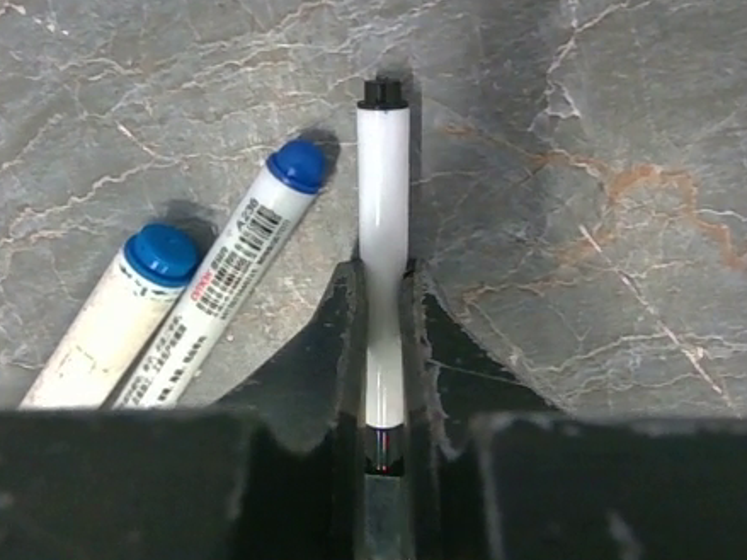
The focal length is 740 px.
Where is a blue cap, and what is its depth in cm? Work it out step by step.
Pixel: (162, 254)
Opposite edges: (129, 238), (193, 270)
Apparent span = √((193 − 129)² + (270 − 238)²) = 72 px
Physical span ≈ 1.4 cm
Distance from the camera = focal length × physical span / apparent span = 740 × 1.4 / 72 = 14.4 cm
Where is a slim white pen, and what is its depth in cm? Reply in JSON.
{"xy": [382, 113], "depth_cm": 13.6}
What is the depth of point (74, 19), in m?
0.148
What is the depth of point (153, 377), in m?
0.154
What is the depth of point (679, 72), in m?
0.135
